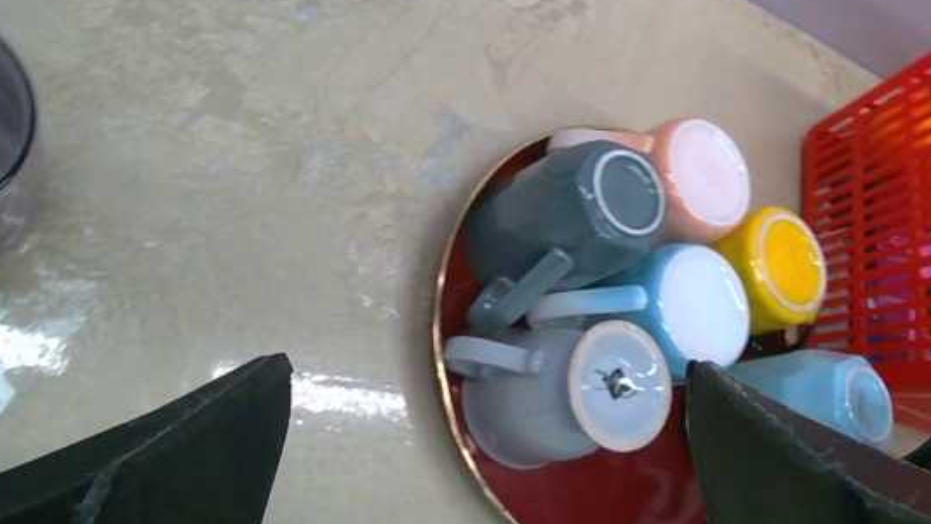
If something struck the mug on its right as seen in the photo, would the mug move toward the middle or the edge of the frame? The middle
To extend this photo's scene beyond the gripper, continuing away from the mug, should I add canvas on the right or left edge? Left
